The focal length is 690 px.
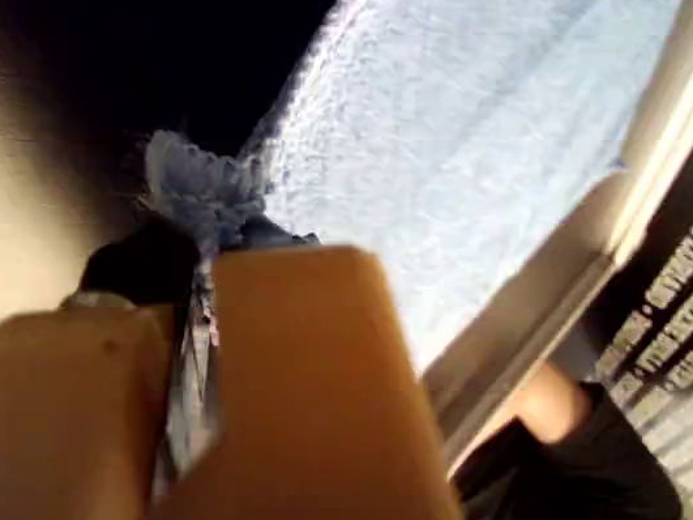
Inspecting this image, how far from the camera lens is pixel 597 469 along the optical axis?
3.260ft

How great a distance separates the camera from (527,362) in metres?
0.707

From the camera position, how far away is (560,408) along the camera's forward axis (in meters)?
0.977

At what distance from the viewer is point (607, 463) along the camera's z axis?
992mm

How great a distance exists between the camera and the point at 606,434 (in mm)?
995

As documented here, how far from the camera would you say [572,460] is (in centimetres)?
99.8
